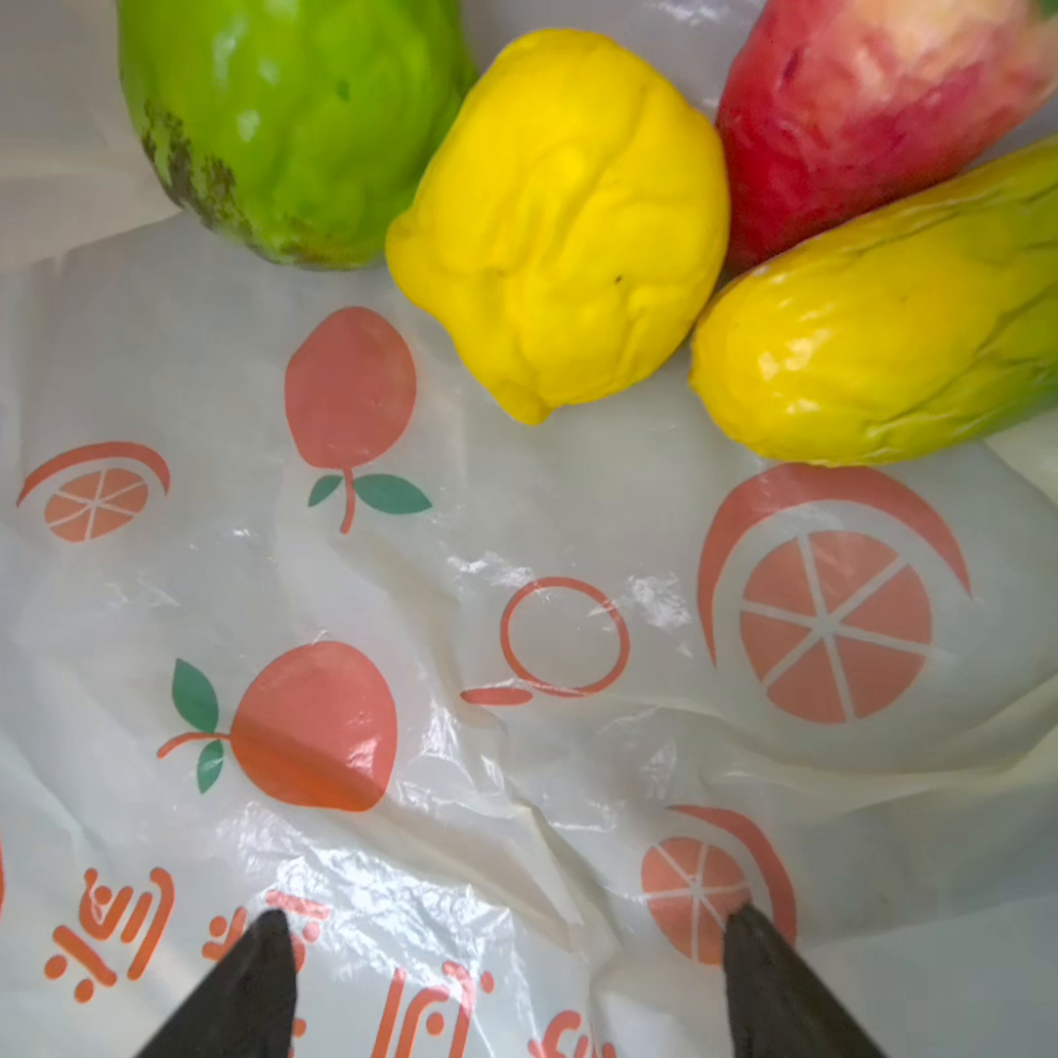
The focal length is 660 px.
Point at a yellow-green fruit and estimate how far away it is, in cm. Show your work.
Pixel: (1054, 275)
Endpoints: (938, 186), (1029, 415)
Span in pixels = √((1029 - 938)² + (415 - 186)²) = 246 px
Physical span ≈ 4.6 cm
Distance = focal length × physical span / span in pixels = 660 × 4.6 / 246 = 12.3 cm
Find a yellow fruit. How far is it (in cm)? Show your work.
Pixel: (560, 233)
Endpoints: (445, 139), (690, 323)
Span in pixels = √((690 - 445)² + (323 - 139)²) = 306 px
Physical span ≈ 5.9 cm
Distance = focal length × physical span / span in pixels = 660 × 5.9 / 306 = 12.7 cm
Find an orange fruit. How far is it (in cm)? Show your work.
Pixel: (833, 613)
Endpoints: (750, 662), (925, 587)
Span in pixels = √((925 - 750)² + (662 - 587)²) = 190 px
Physical span ≈ 4.5 cm
Distance = focal length × physical span / span in pixels = 660 × 4.5 / 190 = 15.6 cm
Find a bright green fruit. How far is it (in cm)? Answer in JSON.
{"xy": [292, 104], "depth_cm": 12.9}
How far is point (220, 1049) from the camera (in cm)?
7.1
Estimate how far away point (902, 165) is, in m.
0.129
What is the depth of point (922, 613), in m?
0.160
